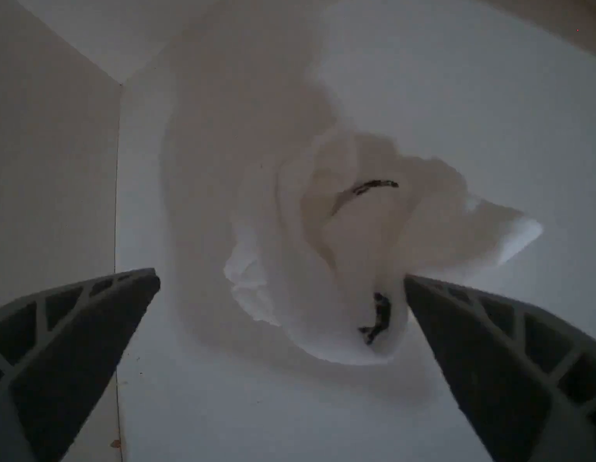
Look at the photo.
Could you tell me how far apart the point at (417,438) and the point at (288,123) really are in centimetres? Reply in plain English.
Just about 19.2 cm.

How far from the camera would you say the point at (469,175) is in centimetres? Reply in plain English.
The depth is 17.4 cm.

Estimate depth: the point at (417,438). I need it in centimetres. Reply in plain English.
I'd estimate 14.8 cm.

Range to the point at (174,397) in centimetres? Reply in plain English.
Approximately 21.5 cm.

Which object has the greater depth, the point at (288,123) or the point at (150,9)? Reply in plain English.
I'd go with the point at (150,9).

